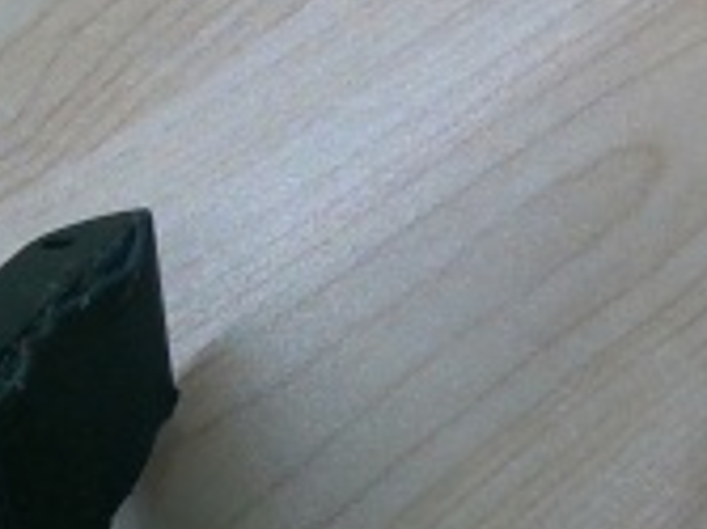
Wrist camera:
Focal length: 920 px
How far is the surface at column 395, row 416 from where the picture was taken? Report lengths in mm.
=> 101mm
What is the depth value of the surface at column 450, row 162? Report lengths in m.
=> 0.114m
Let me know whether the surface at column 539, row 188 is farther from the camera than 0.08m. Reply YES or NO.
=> YES
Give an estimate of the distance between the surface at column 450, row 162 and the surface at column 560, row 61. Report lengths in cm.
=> 2.1cm
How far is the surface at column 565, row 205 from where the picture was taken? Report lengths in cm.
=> 11.0cm
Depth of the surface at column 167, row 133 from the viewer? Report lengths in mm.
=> 120mm
